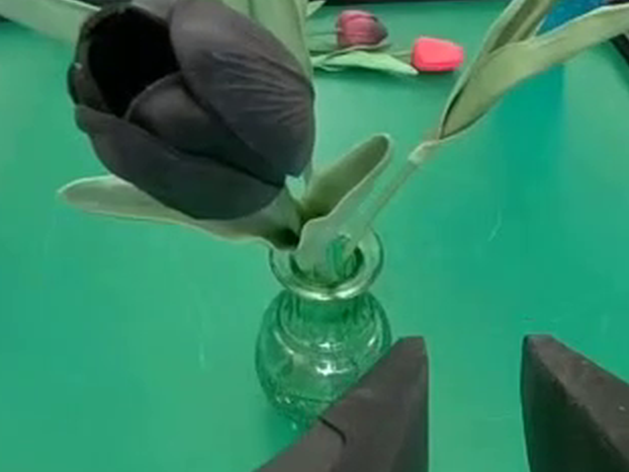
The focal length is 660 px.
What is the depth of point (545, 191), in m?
0.526
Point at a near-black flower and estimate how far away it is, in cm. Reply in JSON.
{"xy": [189, 82], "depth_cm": 8.9}
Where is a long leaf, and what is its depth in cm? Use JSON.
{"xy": [49, 13], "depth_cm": 18.1}
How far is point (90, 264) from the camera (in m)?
0.435
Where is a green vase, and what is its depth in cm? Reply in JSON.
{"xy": [322, 333], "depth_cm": 31.6}
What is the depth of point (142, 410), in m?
0.377
